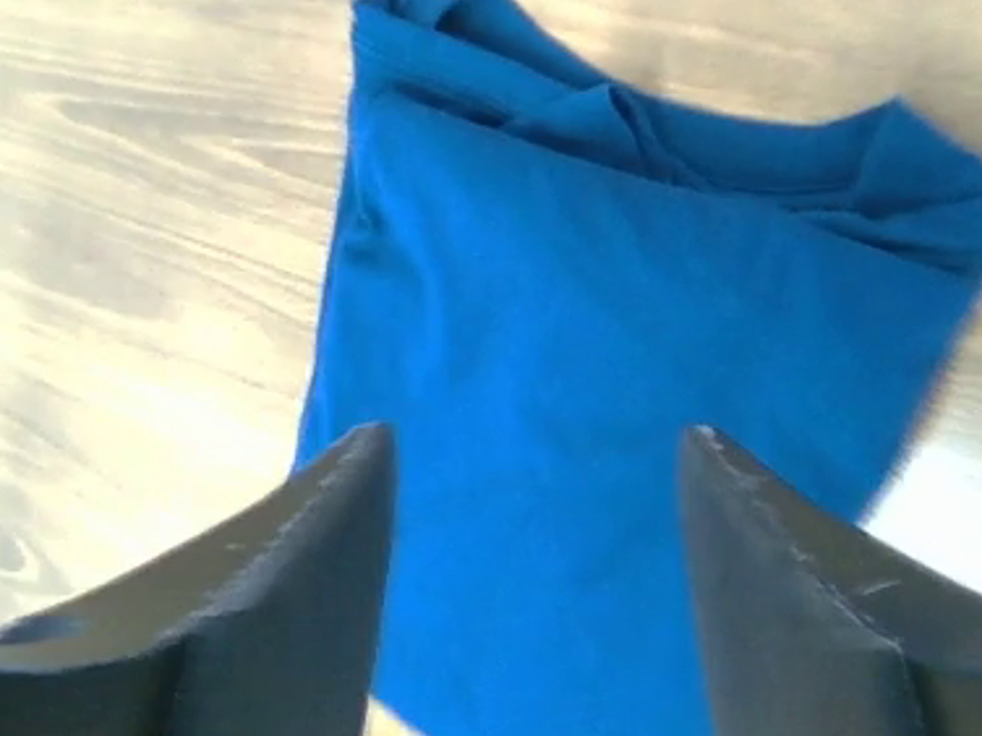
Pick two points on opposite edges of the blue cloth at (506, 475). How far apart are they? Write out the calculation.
Real size ≈ 22.0 cm
Edge pixels: (393, 709), (686, 108)
Size in pixels = √((686 - 393)² + (709 - 108)²) = 669 px
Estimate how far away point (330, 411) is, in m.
0.34
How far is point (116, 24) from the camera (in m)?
0.43
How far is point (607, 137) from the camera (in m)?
0.30
